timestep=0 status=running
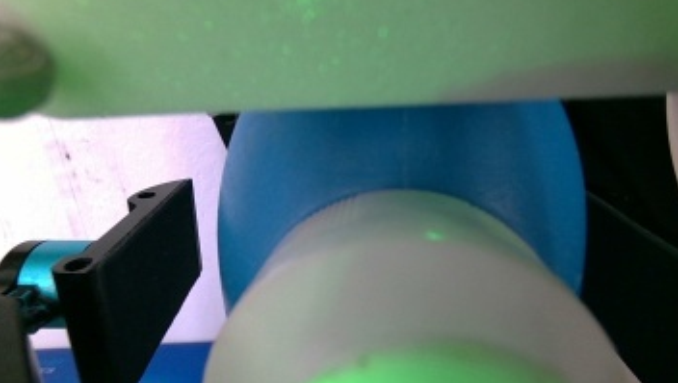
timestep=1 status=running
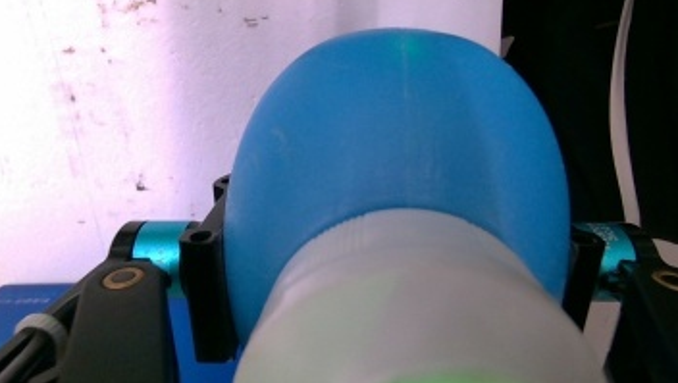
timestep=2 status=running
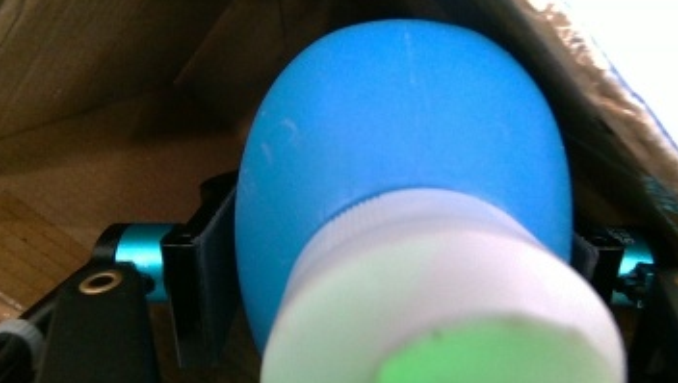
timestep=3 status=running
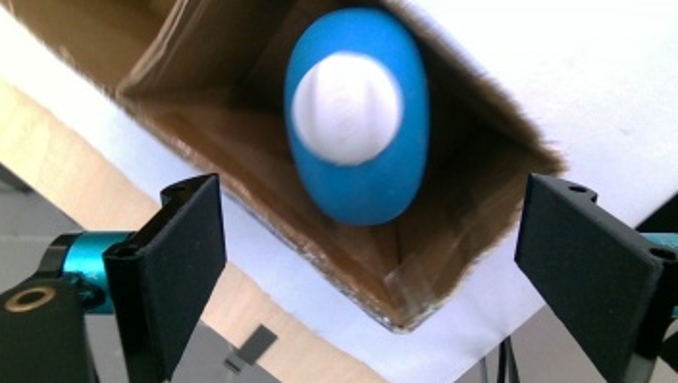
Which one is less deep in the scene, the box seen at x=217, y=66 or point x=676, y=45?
box seen at x=217, y=66
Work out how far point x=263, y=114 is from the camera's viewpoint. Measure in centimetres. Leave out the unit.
28.5
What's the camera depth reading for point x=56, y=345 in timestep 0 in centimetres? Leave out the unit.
30.6
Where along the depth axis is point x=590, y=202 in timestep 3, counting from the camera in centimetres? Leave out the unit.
8.7
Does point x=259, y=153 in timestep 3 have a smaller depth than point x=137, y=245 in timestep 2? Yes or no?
no
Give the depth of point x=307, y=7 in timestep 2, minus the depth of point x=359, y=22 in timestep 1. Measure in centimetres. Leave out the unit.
-7.0
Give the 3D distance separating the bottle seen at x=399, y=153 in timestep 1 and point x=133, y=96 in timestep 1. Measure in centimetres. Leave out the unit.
25.3
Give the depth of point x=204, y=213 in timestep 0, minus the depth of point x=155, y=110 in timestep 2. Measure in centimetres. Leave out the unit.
10.2
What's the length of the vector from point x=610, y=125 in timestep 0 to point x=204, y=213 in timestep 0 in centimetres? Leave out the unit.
30.2
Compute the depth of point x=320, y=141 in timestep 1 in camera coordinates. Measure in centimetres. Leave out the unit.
8.9
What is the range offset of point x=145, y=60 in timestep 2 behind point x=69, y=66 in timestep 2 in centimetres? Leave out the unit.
4.3
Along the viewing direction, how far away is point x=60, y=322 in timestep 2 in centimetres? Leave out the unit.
6.1
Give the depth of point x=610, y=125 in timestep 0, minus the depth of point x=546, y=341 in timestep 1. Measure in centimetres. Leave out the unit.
25.7
